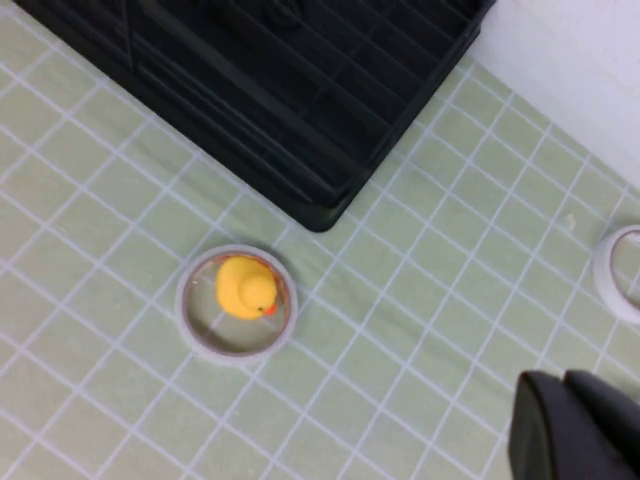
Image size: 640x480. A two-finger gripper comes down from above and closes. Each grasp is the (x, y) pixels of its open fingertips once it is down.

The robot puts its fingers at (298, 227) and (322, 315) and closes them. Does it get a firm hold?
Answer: No

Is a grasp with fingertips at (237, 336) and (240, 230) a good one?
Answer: Yes

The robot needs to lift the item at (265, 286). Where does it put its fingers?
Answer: [[205, 313], [301, 268]]

